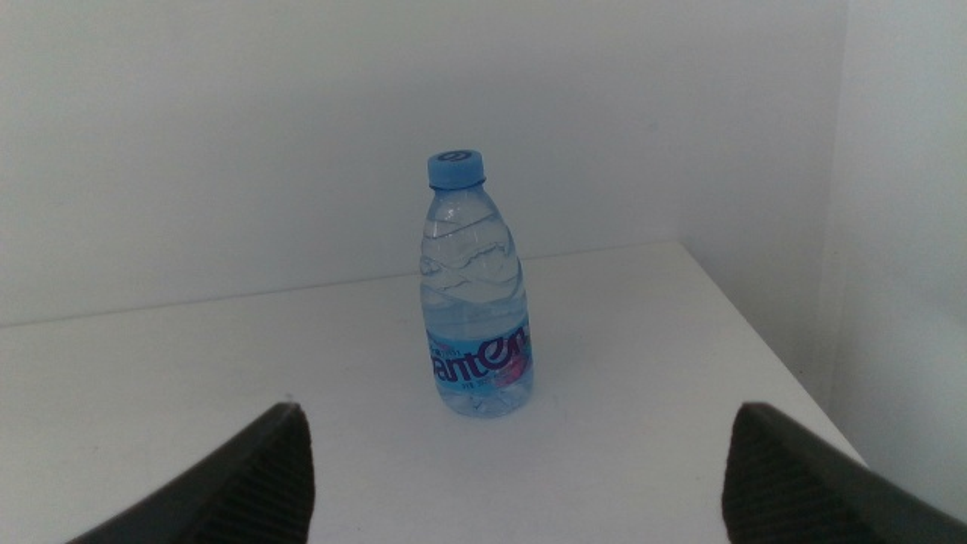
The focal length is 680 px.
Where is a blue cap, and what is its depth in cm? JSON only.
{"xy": [455, 166], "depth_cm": 37.5}
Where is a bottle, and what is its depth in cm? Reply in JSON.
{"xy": [472, 286], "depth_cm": 39.5}
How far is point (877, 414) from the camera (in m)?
0.612
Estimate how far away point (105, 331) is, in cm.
61.5
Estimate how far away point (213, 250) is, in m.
0.638
